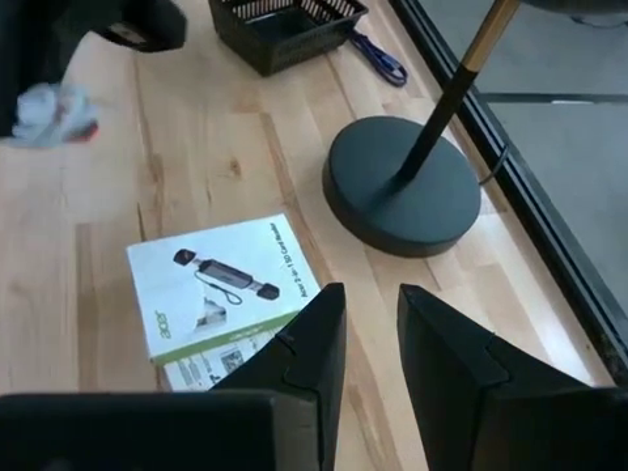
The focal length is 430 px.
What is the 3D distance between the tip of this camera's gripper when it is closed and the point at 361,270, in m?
0.251

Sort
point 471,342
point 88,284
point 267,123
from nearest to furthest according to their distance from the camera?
point 471,342
point 88,284
point 267,123

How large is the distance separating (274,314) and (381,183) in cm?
16.1

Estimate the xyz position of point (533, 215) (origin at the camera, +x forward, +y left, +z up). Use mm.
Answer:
(417, -222, 21)

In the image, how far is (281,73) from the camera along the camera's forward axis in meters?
0.469

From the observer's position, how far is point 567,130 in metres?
2.116

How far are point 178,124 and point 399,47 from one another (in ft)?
1.039

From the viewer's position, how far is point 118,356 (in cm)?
28.4

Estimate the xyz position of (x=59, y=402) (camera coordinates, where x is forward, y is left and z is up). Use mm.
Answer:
(36, 21, -14)

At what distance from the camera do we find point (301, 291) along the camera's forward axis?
29.9 centimetres

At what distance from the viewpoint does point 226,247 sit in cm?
30.7

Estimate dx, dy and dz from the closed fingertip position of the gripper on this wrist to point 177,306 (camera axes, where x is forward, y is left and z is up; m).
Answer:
(0.168, 0.104, -0.027)

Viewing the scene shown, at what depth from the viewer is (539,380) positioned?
60 mm

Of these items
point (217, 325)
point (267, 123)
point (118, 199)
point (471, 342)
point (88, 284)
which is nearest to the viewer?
point (471, 342)

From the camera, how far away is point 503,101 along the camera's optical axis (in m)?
2.122

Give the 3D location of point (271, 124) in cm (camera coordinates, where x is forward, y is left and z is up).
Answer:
(42.5, 4.2, 11.0)

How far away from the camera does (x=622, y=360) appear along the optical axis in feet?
1.151

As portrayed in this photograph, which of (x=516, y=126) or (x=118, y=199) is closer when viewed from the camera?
(x=118, y=199)

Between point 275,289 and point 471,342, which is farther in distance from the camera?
point 275,289

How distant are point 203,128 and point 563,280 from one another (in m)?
0.369

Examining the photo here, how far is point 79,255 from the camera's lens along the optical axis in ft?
1.027

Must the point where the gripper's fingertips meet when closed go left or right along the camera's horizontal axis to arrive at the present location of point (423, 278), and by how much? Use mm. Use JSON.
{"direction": "right", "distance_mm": 78}

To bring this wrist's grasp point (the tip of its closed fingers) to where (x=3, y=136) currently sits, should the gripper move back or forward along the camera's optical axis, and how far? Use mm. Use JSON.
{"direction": "forward", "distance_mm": 74}

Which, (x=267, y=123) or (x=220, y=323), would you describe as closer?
(x=220, y=323)

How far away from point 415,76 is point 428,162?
17.6cm

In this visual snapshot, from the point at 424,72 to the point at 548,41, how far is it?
2670 millimetres
